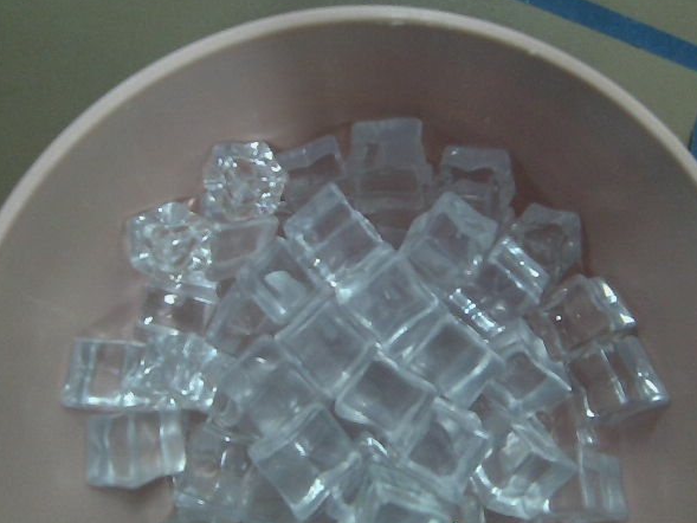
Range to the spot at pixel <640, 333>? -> About 6.7 inches.
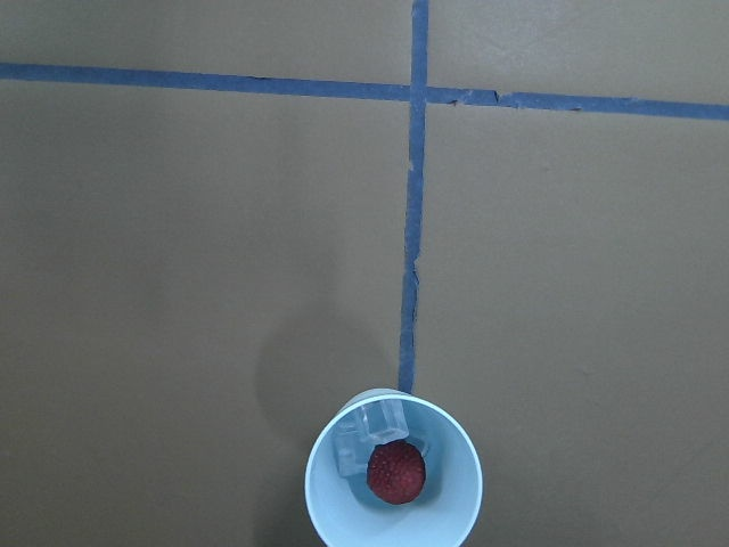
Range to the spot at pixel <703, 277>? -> About 12.8 inches.
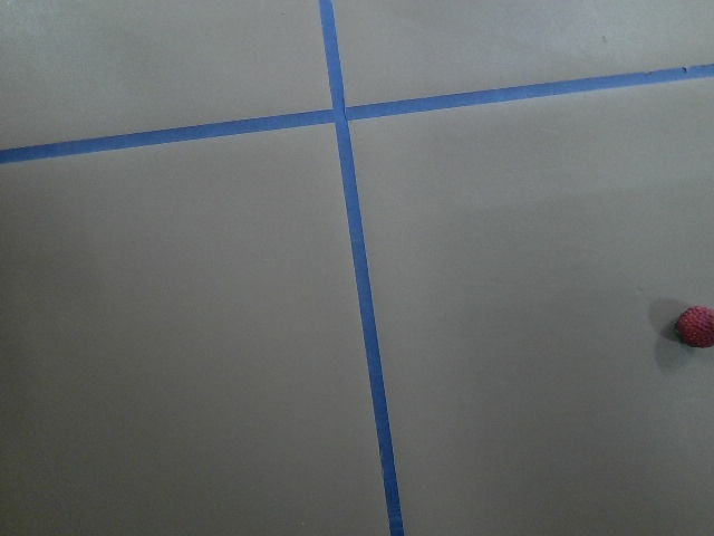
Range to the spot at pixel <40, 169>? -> About 14.9 inches.
